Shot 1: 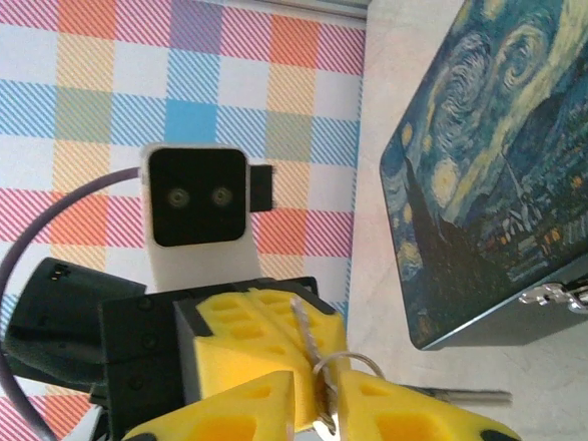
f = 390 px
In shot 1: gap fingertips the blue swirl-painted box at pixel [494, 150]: 170 millimetres.
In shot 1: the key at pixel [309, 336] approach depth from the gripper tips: 23 millimetres.
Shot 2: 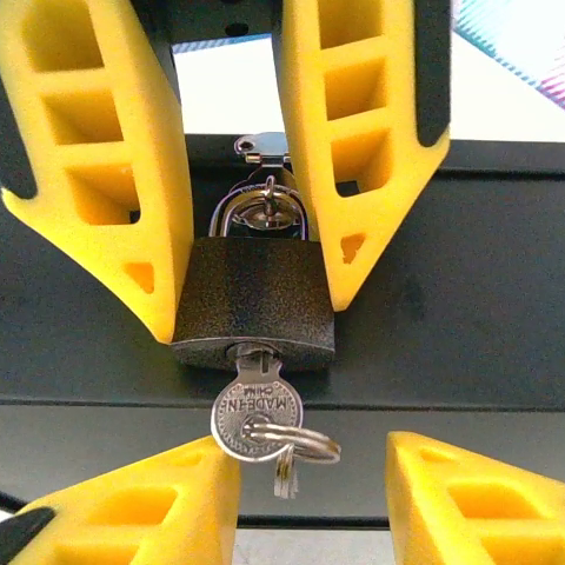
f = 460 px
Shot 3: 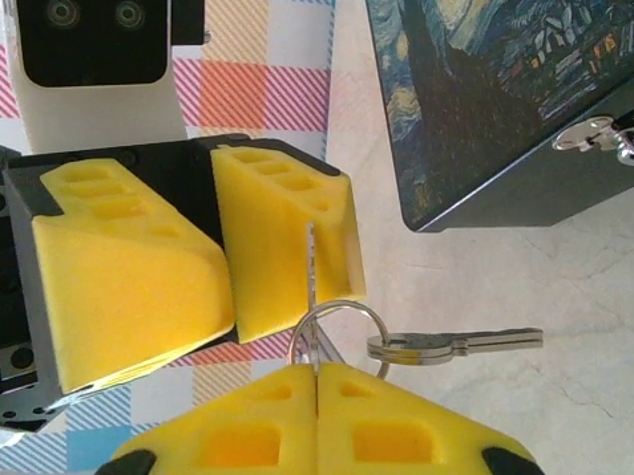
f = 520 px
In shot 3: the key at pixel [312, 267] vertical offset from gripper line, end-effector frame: Up: 12 millimetres.
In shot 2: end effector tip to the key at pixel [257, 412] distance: 17 millimetres.
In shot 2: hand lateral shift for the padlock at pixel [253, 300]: Left: 11 millimetres.
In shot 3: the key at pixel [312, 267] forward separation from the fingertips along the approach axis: 21 millimetres.
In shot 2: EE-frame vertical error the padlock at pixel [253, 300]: Up: 30 millimetres.
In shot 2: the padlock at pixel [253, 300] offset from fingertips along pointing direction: 12 millimetres.
